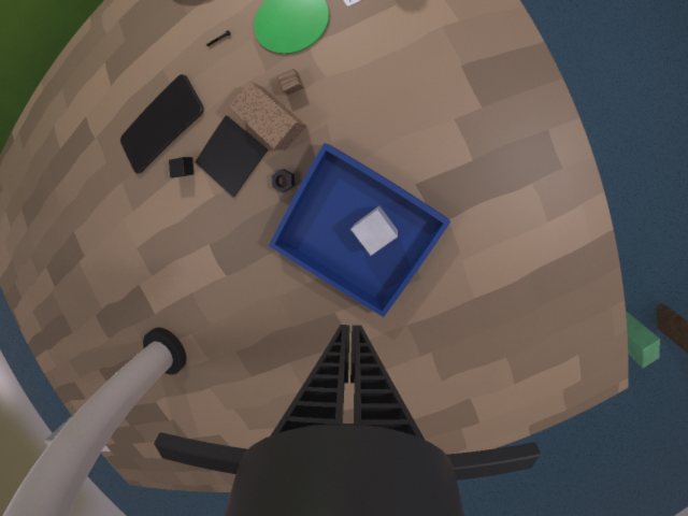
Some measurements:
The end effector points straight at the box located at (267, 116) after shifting 9.9 cm left and 11.1 cm up.
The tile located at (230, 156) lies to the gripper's left.
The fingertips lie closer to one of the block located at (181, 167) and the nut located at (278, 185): the nut.
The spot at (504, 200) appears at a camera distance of 37.1 cm.
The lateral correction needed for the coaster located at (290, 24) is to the left.
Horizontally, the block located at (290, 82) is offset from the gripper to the left.
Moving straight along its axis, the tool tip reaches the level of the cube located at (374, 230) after 22.6 cm.
